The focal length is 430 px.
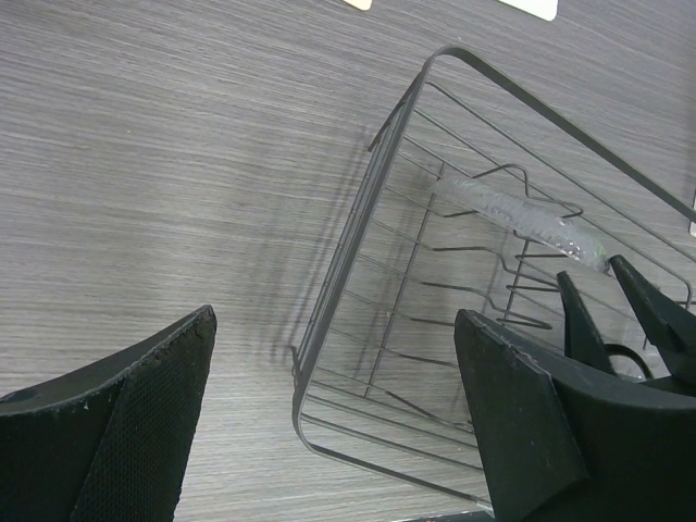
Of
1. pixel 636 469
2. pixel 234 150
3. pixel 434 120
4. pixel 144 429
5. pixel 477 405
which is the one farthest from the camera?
pixel 434 120

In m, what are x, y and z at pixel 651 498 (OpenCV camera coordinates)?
(0.044, 0.034, 0.061)

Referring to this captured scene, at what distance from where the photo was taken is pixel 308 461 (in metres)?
0.33

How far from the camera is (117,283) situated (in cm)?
28.3

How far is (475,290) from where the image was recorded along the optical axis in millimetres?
393

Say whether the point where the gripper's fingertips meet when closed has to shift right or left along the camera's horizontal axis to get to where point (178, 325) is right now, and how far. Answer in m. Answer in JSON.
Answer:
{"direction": "left", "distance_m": 0.046}

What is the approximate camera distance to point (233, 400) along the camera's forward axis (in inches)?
12.14

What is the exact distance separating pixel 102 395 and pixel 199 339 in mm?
52

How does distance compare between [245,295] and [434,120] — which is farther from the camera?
[434,120]

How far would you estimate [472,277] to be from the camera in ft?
1.29

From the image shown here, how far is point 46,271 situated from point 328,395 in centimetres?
21.3

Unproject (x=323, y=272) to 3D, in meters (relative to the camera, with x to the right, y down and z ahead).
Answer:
(-0.020, 0.007, 0.338)

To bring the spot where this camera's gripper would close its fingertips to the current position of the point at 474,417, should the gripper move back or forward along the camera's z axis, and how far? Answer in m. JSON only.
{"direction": "back", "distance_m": 0.020}

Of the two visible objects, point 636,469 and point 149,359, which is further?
point 149,359

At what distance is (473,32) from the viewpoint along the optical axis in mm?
401

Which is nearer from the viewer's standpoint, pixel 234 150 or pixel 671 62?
pixel 234 150

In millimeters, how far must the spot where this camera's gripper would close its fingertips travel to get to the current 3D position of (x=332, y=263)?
183

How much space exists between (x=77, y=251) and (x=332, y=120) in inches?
8.15

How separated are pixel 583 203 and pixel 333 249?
0.945ft

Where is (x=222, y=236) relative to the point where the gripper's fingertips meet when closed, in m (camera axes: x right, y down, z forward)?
(-0.088, -0.038, 0.160)

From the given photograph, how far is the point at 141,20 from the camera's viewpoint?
0.29m

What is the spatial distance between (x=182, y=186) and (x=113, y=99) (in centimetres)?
7.1

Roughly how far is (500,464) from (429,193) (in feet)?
0.96

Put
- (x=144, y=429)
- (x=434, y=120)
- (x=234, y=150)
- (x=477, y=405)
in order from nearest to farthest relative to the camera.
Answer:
(x=144, y=429) < (x=477, y=405) < (x=234, y=150) < (x=434, y=120)

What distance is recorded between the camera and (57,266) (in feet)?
0.88

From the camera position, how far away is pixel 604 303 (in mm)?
457

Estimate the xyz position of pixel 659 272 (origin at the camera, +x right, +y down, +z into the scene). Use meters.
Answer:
(0.364, 0.011, 0.494)
